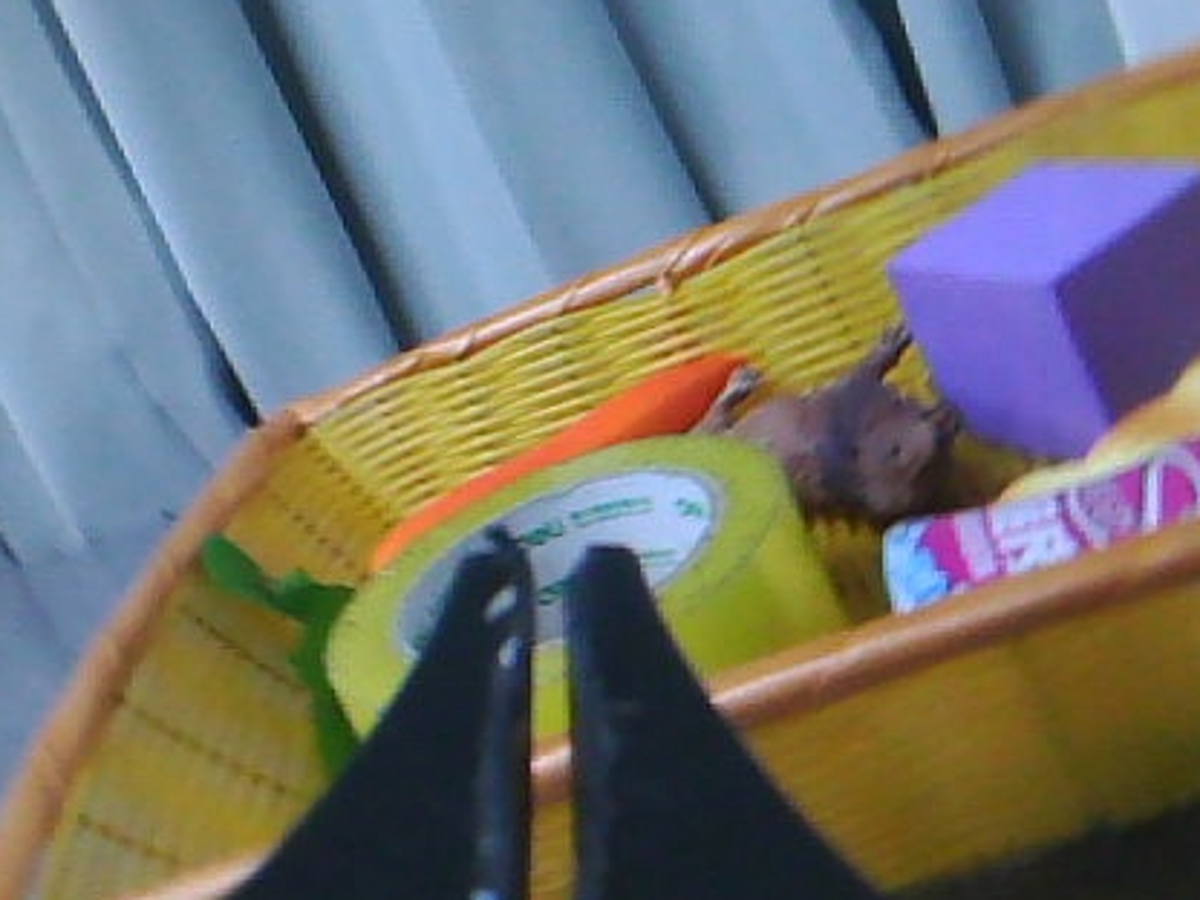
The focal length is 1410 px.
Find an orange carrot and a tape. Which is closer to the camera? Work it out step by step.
Orange carrot: pixel (673, 396), depth ≈ 43.3 cm
Tape: pixel (699, 503), depth ≈ 32.6 cm
Depths: 32.6 < 43.3
Closer to the camera: tape
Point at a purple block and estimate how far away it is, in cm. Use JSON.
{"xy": [1057, 307], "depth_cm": 33.8}
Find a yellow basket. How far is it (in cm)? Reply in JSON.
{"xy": [1146, 676], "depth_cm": 21.2}
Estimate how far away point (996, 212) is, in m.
0.387
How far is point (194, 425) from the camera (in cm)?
68.0
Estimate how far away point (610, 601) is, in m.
0.099
